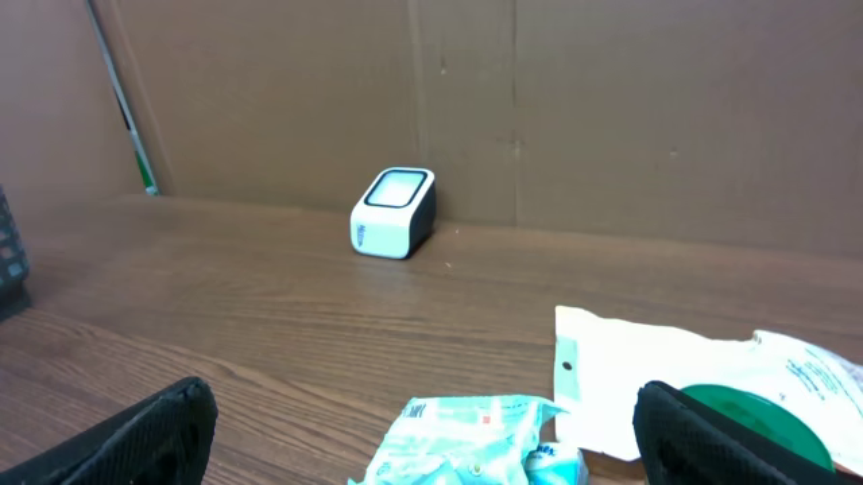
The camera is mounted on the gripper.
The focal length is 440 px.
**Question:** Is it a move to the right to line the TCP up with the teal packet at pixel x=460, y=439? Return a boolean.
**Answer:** true

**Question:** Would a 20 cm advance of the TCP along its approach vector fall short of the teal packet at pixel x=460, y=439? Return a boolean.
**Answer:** false

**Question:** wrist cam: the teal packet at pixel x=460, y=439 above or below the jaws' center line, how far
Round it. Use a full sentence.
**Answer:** The TCP, moving up or down in the tool frame to center on the teal packet at pixel x=460, y=439, needs to go 15 cm down.

